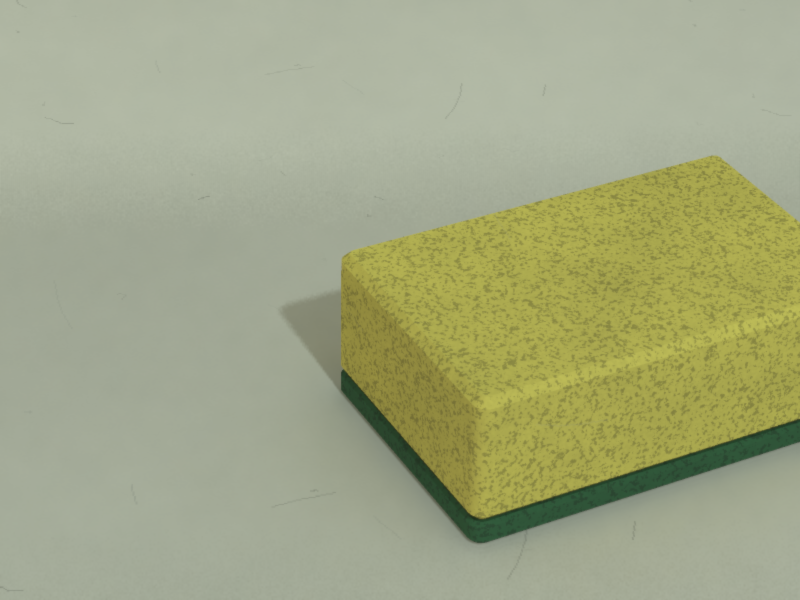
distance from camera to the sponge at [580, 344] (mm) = 567
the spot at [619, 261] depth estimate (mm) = 595
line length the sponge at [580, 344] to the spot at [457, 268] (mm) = 40
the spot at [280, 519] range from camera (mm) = 577
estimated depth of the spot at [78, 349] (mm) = 631
